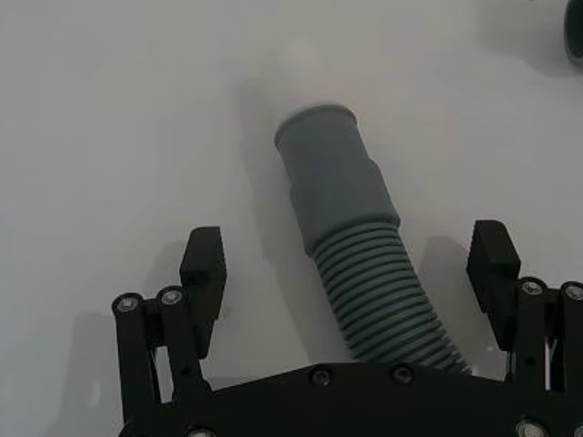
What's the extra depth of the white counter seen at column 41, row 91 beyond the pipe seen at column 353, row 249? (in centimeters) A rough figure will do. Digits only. 4
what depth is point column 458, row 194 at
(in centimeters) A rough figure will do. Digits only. 15
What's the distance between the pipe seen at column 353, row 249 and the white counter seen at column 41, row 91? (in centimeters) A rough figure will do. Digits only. 10
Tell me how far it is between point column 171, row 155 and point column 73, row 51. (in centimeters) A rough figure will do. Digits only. 5
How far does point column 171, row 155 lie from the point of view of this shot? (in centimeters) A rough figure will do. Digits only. 16
